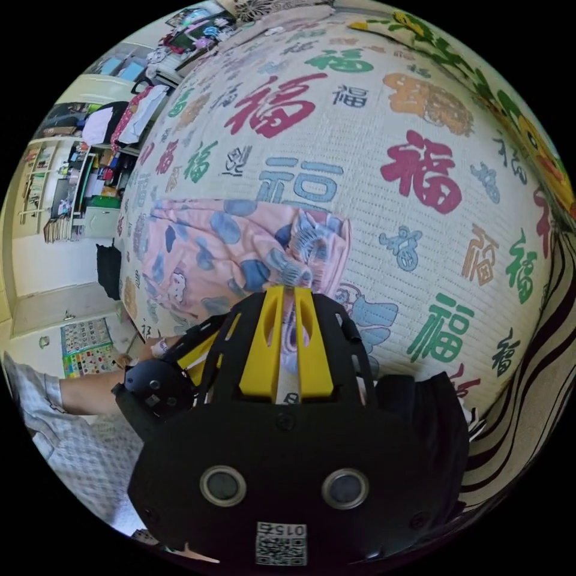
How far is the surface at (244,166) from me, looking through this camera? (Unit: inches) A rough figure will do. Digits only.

9

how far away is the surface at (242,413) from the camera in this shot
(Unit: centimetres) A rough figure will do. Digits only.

5

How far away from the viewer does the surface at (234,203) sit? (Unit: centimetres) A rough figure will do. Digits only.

23

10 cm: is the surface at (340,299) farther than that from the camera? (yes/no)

yes

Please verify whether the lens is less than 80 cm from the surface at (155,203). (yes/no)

yes

